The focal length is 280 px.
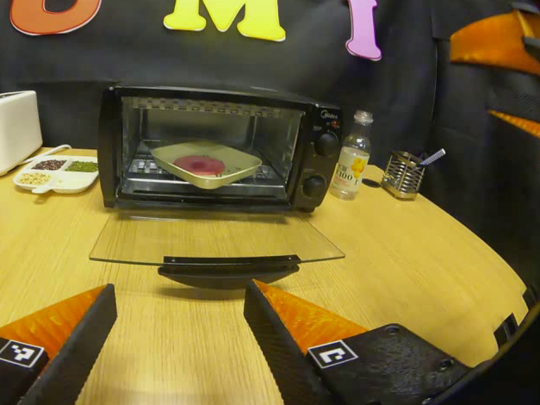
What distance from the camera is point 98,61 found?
474 millimetres

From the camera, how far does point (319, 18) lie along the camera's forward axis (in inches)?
24.64

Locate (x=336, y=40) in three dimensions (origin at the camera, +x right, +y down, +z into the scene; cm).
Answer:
(23.9, -51.6, 67.3)

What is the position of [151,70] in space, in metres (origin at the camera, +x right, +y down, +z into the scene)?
(-0.265, -0.359, 0.538)

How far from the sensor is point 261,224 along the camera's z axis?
397mm

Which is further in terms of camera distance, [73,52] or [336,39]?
[336,39]

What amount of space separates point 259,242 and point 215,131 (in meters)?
0.302

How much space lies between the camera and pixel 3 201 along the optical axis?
27.1cm

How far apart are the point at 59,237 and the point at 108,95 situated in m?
0.210

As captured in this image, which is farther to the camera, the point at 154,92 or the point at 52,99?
the point at 52,99

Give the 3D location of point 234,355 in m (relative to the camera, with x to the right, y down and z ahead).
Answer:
(-0.017, 0.141, 0.191)

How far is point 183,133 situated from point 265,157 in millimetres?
180

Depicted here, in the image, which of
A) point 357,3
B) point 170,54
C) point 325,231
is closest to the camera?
point 325,231

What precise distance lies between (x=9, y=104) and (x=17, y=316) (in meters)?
0.428

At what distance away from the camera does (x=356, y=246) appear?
0.391 m

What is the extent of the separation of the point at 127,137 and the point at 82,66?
0.365m

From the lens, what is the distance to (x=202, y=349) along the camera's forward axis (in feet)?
0.623

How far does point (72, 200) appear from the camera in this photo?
336mm

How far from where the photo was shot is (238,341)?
206mm

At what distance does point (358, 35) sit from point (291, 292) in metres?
0.828

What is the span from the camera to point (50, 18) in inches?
13.98

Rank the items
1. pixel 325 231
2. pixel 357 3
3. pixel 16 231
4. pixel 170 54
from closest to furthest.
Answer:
pixel 16 231 < pixel 325 231 < pixel 170 54 < pixel 357 3

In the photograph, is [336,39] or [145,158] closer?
[145,158]
